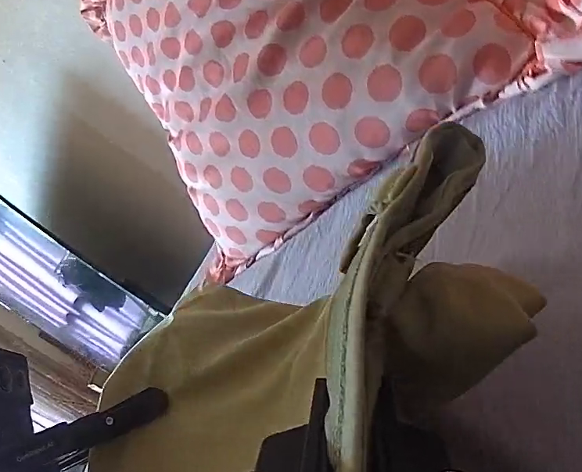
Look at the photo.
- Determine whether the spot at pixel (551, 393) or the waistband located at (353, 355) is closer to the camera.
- The waistband located at (353, 355).
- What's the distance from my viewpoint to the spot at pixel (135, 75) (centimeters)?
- 56.3cm.
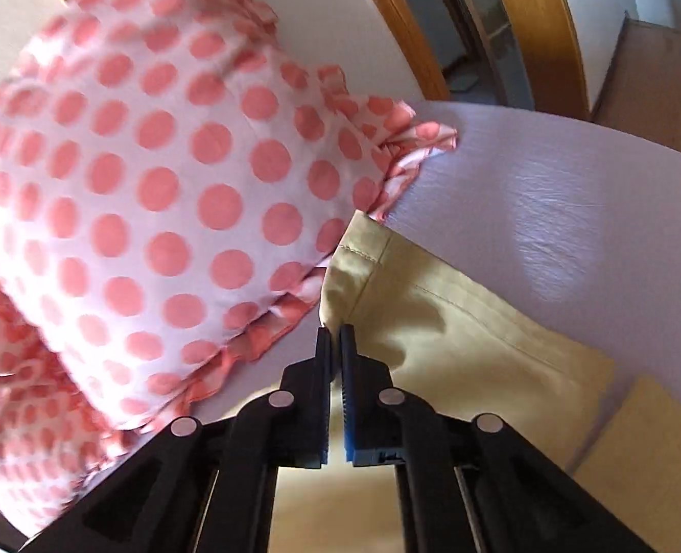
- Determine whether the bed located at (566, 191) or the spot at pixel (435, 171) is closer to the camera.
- The bed located at (566, 191).
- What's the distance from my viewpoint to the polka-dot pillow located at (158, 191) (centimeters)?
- 15.9cm.
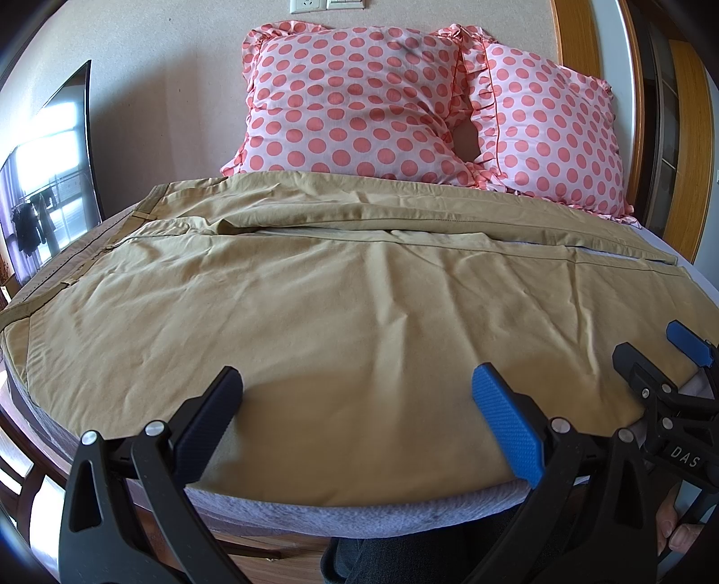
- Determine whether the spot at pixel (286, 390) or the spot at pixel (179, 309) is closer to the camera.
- The spot at pixel (286, 390).
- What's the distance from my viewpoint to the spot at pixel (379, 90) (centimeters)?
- 39.5cm.
